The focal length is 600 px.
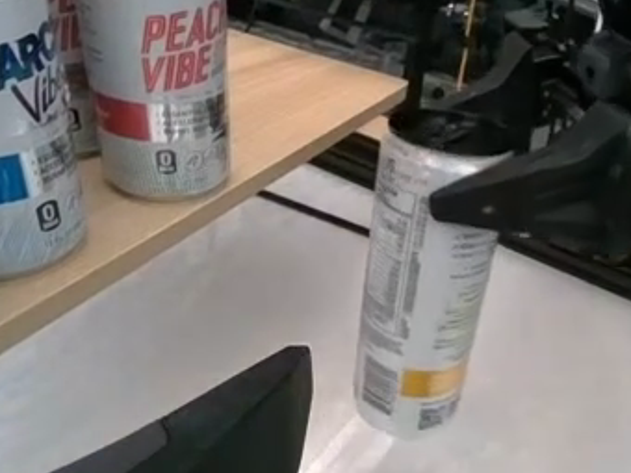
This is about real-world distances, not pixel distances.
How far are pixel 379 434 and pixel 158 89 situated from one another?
0.236m

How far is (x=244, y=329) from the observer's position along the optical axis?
445mm

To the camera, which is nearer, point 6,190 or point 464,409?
point 6,190

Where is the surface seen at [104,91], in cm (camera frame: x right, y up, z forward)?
(-8.3, 5.8, 26.3)

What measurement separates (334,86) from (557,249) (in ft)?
0.827

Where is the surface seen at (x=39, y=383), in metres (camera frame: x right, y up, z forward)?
(-0.167, -0.091, 0.398)

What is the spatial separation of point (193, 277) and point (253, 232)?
3.10 inches

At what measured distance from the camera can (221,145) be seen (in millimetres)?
290

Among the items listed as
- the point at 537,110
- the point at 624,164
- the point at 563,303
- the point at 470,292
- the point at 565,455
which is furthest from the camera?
the point at 563,303

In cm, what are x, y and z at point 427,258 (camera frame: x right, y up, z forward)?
(4.4, -0.9, 23.2)

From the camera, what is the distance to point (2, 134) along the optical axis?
209mm

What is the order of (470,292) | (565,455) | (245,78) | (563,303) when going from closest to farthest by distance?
(470,292), (565,455), (245,78), (563,303)

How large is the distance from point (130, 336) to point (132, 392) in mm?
52

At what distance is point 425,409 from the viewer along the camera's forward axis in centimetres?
26.9

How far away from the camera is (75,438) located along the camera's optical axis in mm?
364

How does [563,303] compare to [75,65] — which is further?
[563,303]

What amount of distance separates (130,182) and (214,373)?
0.555ft

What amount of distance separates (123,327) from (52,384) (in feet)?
0.198

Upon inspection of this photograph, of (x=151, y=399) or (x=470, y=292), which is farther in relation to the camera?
(x=151, y=399)

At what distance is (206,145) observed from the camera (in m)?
0.281

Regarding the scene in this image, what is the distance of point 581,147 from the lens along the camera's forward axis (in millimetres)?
203

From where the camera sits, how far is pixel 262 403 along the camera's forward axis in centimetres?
8.4

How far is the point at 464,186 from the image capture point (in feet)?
0.702
